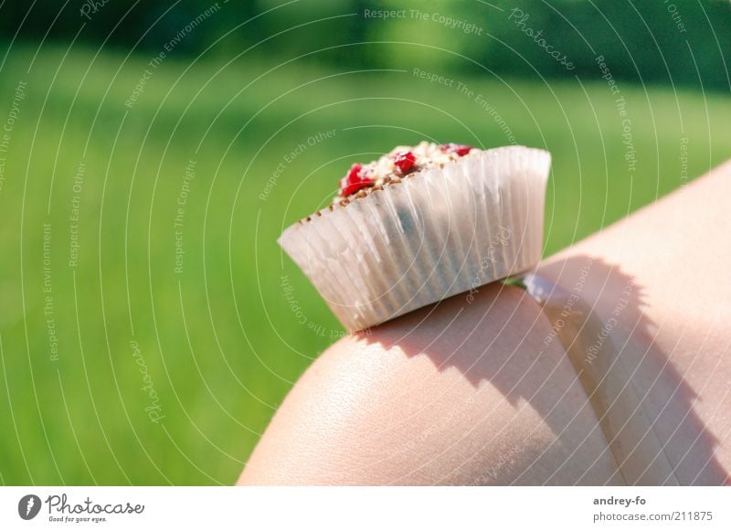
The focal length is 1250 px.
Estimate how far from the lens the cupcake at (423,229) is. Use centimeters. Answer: 31.4 cm.
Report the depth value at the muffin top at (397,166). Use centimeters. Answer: Its depth is about 32.1 cm.
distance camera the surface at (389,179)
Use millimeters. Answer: About 316 mm.
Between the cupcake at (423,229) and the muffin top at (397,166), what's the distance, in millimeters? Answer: 19 mm or so.
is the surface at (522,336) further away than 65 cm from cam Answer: no
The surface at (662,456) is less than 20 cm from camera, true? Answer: no
